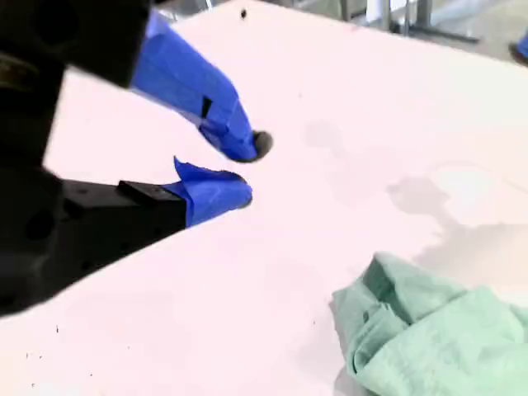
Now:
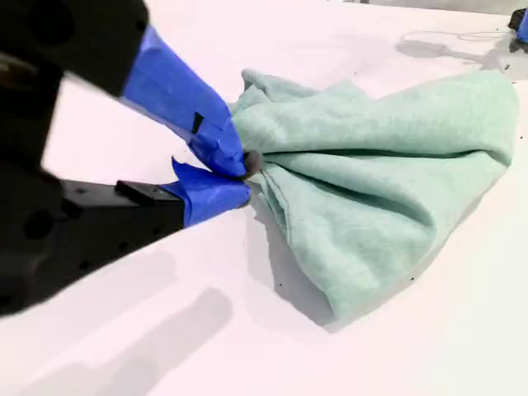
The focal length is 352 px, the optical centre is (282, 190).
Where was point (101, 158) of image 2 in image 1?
[261, 263]
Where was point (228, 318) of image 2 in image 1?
out of view
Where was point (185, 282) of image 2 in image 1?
out of view
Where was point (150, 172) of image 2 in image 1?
[297, 290]
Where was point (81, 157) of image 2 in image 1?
[246, 259]
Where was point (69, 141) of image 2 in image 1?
[238, 236]
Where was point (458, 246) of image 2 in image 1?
out of view
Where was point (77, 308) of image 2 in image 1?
out of view
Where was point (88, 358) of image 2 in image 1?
out of view
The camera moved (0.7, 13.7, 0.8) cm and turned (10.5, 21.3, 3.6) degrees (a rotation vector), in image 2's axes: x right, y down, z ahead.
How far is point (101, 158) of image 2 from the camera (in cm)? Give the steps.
In image 1: (261, 263)
Lens distortion: too large to triangulate
Estimated depth: about 22.9 cm
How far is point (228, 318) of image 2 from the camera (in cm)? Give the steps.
In image 1: out of view, so can't triangulate
Estimated depth: about 13.6 cm
